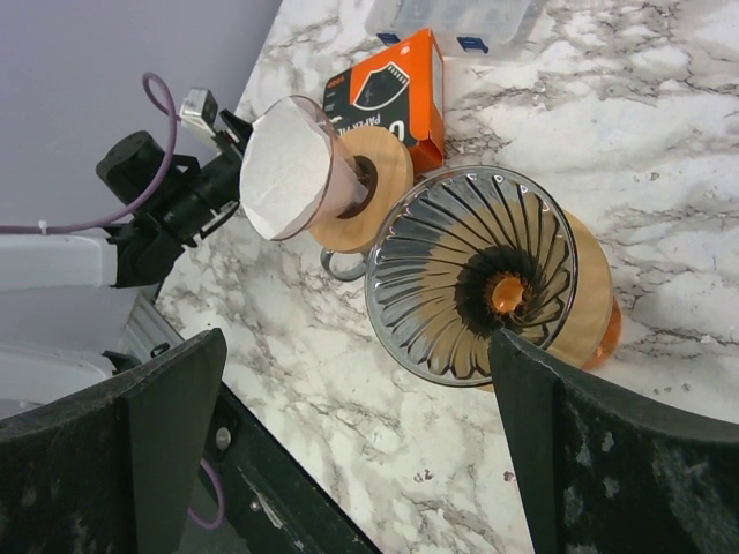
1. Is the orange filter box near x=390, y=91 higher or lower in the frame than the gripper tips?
The orange filter box near x=390, y=91 is higher in the frame.
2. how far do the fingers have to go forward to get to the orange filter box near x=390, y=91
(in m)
That'd be 0.382 m.
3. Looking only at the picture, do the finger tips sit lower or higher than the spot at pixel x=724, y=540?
In the picture, the finger tips appear higher than the spot at pixel x=724, y=540.
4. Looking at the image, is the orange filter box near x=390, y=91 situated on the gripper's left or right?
Right for the orange filter box near x=390, y=91.
